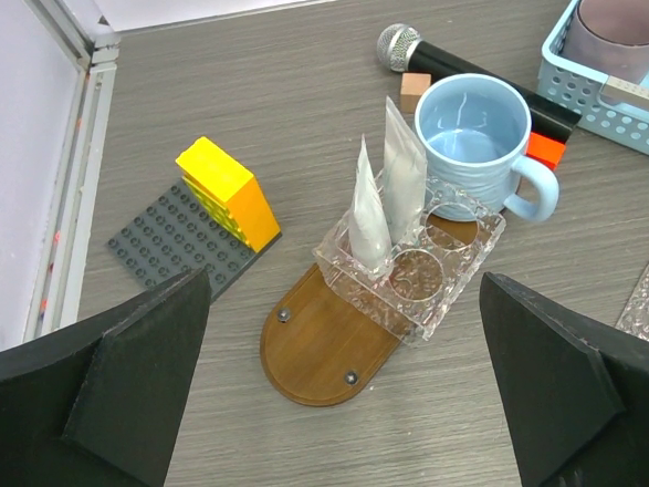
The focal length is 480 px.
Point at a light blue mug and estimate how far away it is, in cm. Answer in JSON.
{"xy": [473, 113], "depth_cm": 43.1}
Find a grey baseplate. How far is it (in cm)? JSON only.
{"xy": [174, 242], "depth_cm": 46.7}
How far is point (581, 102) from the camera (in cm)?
46.3
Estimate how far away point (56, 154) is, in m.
0.59
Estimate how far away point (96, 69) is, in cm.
62.2
